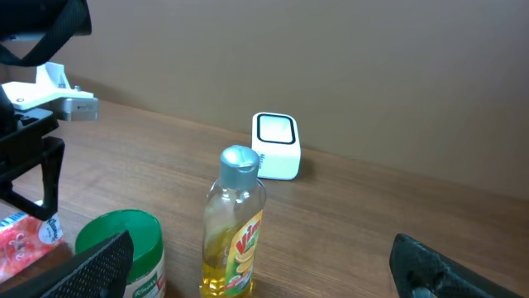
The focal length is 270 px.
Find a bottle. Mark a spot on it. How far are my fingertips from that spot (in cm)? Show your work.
Where the fingertips would meet: at (261, 247), depth: about 9.5 cm
Bottle: at (237, 194), depth: about 21.0 cm
Ahead = object depth - fingertip depth = 21.0 - 9.5 = 11.5 cm
Right of the fingertips: about -1.9 cm
Down from the fingertips: about 0.1 cm
Distance = sqrt(ahead^2 + right^2 + down^2) = sqrt(11.5^2 + (-1.9)^2 + 0.1^2) = 11.7 cm
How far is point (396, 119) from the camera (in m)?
0.551
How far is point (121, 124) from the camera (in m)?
0.627
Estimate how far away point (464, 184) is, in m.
0.563
